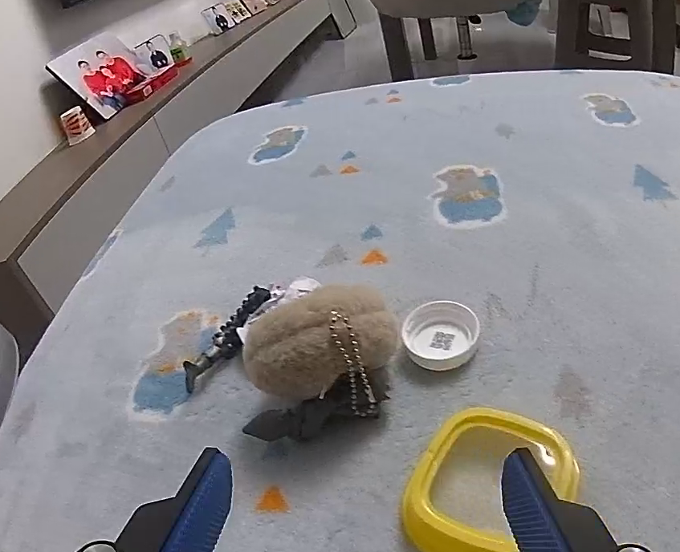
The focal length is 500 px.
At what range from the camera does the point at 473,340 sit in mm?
240

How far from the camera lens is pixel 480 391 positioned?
229 mm

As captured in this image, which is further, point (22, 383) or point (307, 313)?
point (22, 383)

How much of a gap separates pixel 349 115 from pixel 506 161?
0.211m

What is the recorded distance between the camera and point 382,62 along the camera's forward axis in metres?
2.344

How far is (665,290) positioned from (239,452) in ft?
0.850

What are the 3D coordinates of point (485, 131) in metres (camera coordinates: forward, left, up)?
(0.444, -0.136, 0.141)

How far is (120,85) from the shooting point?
1.210 metres

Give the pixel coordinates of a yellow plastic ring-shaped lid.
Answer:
[489, 504]

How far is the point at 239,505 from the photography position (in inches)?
8.28

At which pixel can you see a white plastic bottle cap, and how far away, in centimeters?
(441, 335), 26.1 centimeters

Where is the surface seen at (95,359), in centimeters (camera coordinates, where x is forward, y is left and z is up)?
(32.0, 17.7, -5.4)

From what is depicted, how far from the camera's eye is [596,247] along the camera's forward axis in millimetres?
288

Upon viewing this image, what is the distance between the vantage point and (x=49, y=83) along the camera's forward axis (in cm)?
109.2

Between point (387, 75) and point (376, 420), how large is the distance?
2.181 metres

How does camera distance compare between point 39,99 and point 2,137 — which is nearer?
point 2,137

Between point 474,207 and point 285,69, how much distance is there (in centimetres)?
236.9

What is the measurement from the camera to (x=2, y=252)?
27.25 inches

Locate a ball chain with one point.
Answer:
(341, 342)

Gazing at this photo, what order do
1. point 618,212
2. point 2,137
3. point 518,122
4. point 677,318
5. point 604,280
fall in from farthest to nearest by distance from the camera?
1. point 2,137
2. point 518,122
3. point 618,212
4. point 604,280
5. point 677,318
